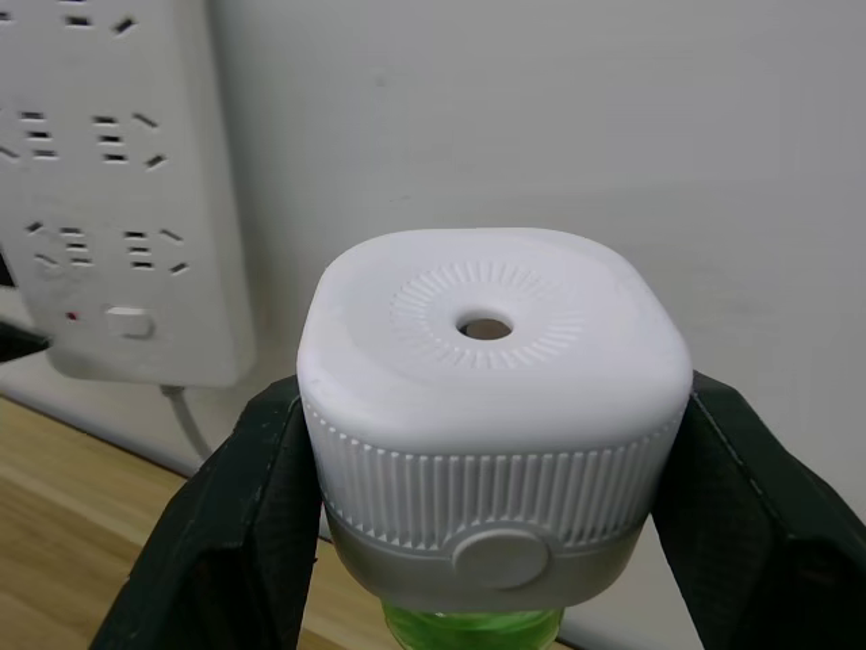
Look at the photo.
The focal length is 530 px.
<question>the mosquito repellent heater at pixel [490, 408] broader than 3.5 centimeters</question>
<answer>yes</answer>
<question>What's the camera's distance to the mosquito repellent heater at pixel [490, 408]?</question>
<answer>6.4 centimeters</answer>
